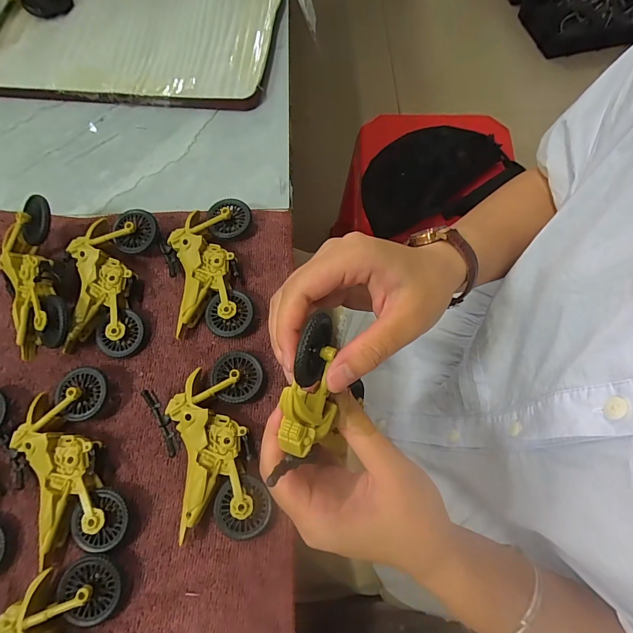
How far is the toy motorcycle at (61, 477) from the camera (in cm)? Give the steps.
Endpoints: (43, 393), (88, 553)
Physical span: about 10.9 cm
Apparent span = sqrt((88 - 43)^2 + (553 - 393)^2) = 166 px
Focal length: about 370 px
Distance from the camera = focal length * physical span / apparent span = 370 * 10.9 / 166 = 24.3 cm
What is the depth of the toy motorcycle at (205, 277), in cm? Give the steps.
Endpoints: (223, 199), (227, 338)
Physical span: about 11.0 cm
Apparent span = sqrt((227 - 223)^2 + (338 - 199)^2) = 139 px
Distance from the camera = focal length * physical span / apparent span = 370 * 11.0 / 139 = 29.3 cm
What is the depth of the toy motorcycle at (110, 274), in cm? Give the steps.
Endpoints: (129, 210), (113, 358)
Physical span: about 11.5 cm
Apparent span = sqrt((129 - 113)^2 + (358 - 210)^2) = 149 px
Distance from the camera = focal length * physical span / apparent span = 370 * 11.5 / 149 = 28.6 cm
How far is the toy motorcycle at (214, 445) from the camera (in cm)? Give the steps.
Endpoints: (198, 367), (238, 540)
Physical span: about 11.9 cm
Apparent span = sqrt((238 - 198)^2 + (540 - 367)^2) = 178 px
Distance from the camera = focal length * physical span / apparent span = 370 * 11.9 / 178 = 24.7 cm
